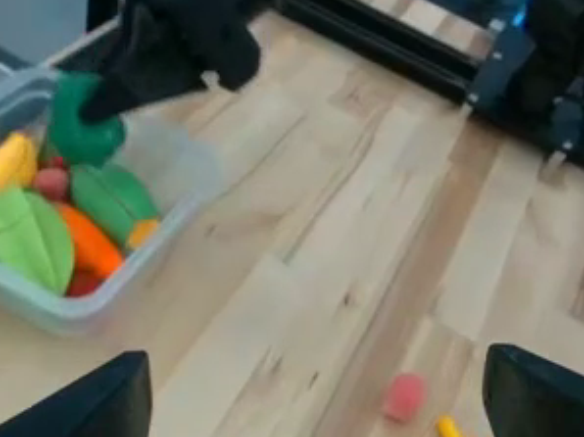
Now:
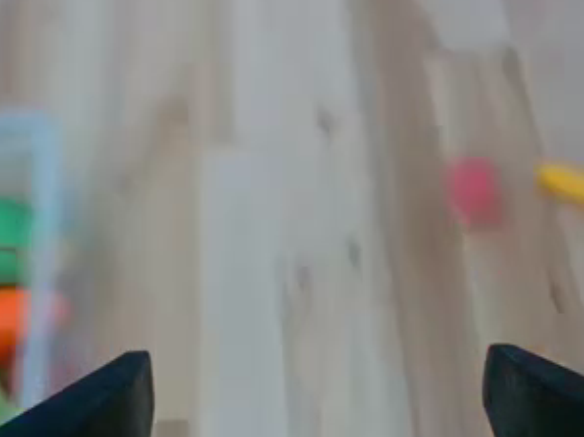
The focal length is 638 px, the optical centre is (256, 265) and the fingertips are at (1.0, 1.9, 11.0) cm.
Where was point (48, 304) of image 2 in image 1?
[135, 267]
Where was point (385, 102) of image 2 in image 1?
[388, 315]
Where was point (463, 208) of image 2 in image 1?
[392, 402]
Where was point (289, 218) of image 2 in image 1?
[291, 330]
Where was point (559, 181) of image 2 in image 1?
[450, 430]
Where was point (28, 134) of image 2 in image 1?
[177, 151]
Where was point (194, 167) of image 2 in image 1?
[257, 258]
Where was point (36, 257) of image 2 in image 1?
[153, 236]
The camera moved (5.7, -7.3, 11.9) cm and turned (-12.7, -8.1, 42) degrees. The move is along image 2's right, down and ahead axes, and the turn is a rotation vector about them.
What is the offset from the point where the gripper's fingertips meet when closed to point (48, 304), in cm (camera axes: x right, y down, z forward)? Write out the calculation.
In image 1: (135, 267)
Lens distortion: small
With the camera's turn undone = (135, 267) rotated by (12.7, 8.1, -42) degrees = (201, 186)
Shift in x = 201 − 48 = 153 px
Pixels from centre = 201 − 256 = -55 px
Depth = (focal length × move right − pixels from centre × move ahead) / shift = (638 × 5.7 − (-55) × 11.9) / 153 = (3636.6 − (-654.5)) / 153 = 4291.1 / 153 = 28.0 cm
Right of the camera = (x − centre x) × depth / focal length = (48 − 256) × 28.0 / 638 = -9.1 cm
Down from the camera = (y − centre y) × depth / focal length = (304 − 265) × 28.0 / 638 = 1.7 cm
From the fingertips = (right, down, depth) − fingertips = (-9.1, 1.7, 28.0) − (1.0, 1.9, 11.0) = (-10.1, -0.2, 17.0) cm
If I closed now, would that point be between the fingertips? no
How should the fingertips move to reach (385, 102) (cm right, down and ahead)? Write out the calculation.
In image 1: (388, 315)
Lens distortion: small
With the camera's turn undone = (388, 315) rotated by (12.7, 8.1, -42) degrees = (430, 43)
Shift in y = 43 − 102 = -59 px
Pixels from centre = 43 − 265 = -222 px
Depth = (focal length × move down − pixels from centre × move ahead) / shift = (638 × (-7.3) − (-222) × 11.9) / (-59) = (-4657.4 − (-2641.8)) / (-59) = -2015.6 / (-59) = 34.2 cm
Right of the camera = (x − centre x) × depth / focal length = (385 − 256) × 34.2 / 638 = 6.9 cm
Down from the camera = (y − centre y) × depth / focal length = (102 − 265) × 34.2 / 638 = -8.7 cm
From the fingertips = (right, down, depth) − fingertips = (6.9, -8.7, 34.2) − (1.0, 1.9, 11.0) = (5.9, -10.6, 23.2) cm
If I closed now, would that point be between the fingertips? no
